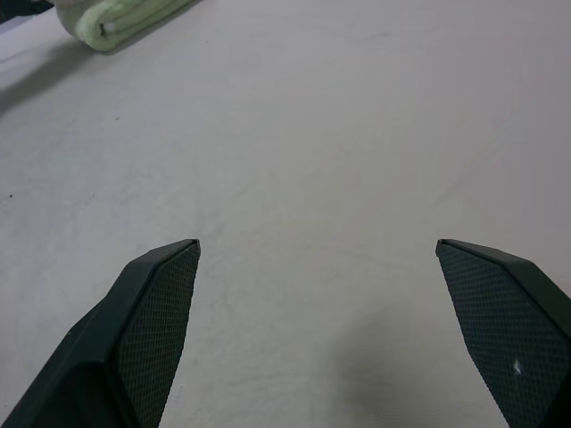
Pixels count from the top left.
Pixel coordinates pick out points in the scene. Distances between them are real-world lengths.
I'm wondering how far pixel (335,281) is from pixel (368,113). Tell me briefly.
Answer: Pixel (368,113) and pixel (335,281) are 0.111 m apart.
Do you think pixel (335,281) or pixel (519,343) is closer to the camera? Use a full sentence.
Answer: The nearer to the camera, of pixel (335,281) and pixel (519,343), is pixel (519,343).
Do you think pixel (163,125) or pixel (298,306) is closer to the camera? Use a full sentence.
Answer: When pixel (163,125) and pixel (298,306) are compared by distance to the camera, the closer is pixel (298,306).
Tell me: pixel (100,98) or pixel (368,113), which is nearer the camera? Use a full sentence.
Answer: The nearer to the camera, of pixel (100,98) and pixel (368,113), is pixel (368,113).
Estimate depth: pixel (364,407). Use a full sentence.
Answer: In this image, the depth of pixel (364,407) is roughly 0.117 m.
how far is it pixel (364,407) to pixel (519,343)
Use a full sentence.
Answer: A straight line from pixel (364,407) to pixel (519,343) would be 0.065 m long.
So how far is pixel (163,125) from pixel (298,306)? Tell me briefly.
Answer: The distance of pixel (163,125) from pixel (298,306) is about 0.173 m.
